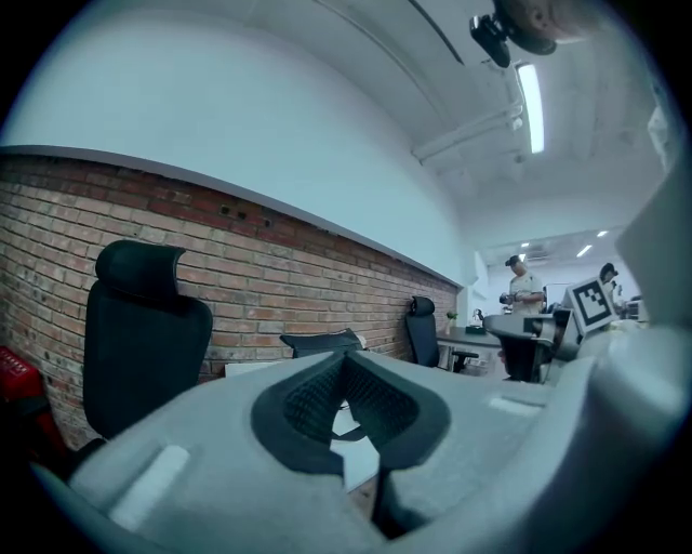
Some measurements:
Q: Need depth of the bag at (321, 342) from the camera. Answer in a sentence.
A: The image puts the bag at (321, 342) at a depth of 0.48 m.
Q: I'd like the distance from the camera to the spot at (458, 286). Answer in a sentence.
A: Looking through the camera, the spot at (458, 286) is about 2.36 m away.
Q: Is the spot at (383, 144) nearer than 0.5 m to the camera or not? (yes/no)
A: no
Q: Estimate the distance from the camera to the spot at (454, 175). Answer in a sentence.
A: The spot at (454, 175) lies at roughly 2.16 m from the camera.
